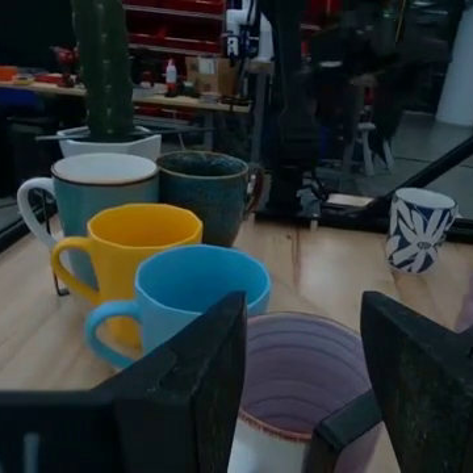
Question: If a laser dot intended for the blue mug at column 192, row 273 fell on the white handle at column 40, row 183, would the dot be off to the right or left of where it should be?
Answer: left

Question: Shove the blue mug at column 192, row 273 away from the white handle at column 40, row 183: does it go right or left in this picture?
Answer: right

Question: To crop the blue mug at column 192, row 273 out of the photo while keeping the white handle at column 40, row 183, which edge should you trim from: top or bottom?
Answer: bottom

